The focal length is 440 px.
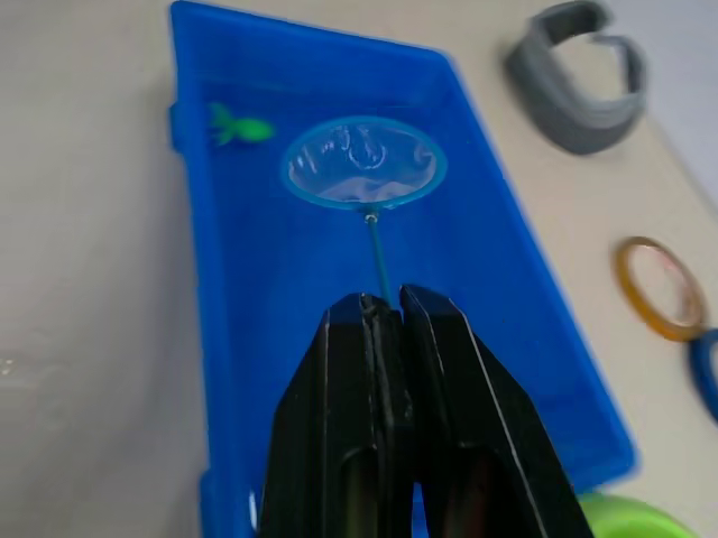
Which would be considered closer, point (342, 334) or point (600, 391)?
point (342, 334)

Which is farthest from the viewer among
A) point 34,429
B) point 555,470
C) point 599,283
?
point 599,283

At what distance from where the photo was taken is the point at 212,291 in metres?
0.18

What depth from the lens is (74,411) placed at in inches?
8.11

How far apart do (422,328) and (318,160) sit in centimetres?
15.5

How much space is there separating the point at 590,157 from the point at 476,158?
278 mm

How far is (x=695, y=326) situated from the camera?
408 mm

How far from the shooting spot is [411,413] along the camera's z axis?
0.202ft

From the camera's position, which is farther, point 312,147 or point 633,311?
point 633,311

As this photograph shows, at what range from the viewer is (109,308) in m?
0.23

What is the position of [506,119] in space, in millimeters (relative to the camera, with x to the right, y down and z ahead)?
(155, -152, 455)

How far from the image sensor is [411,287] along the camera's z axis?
0.09 meters

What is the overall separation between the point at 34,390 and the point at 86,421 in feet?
0.09

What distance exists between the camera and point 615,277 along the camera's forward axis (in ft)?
1.36

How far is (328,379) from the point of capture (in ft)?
0.20

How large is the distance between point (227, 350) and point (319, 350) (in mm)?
114

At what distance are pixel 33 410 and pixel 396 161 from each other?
0.673 ft

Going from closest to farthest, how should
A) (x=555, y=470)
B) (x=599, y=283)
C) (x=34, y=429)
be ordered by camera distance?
(x=555, y=470), (x=34, y=429), (x=599, y=283)

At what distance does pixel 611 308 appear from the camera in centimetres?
39.0

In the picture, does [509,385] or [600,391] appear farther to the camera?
[600,391]

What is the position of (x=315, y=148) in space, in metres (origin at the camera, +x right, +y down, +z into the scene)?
(-0.020, -0.056, 0.211)

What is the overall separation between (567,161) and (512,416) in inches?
18.77

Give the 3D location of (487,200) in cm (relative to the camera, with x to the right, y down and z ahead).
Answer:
(8.3, -4.2, 28.3)
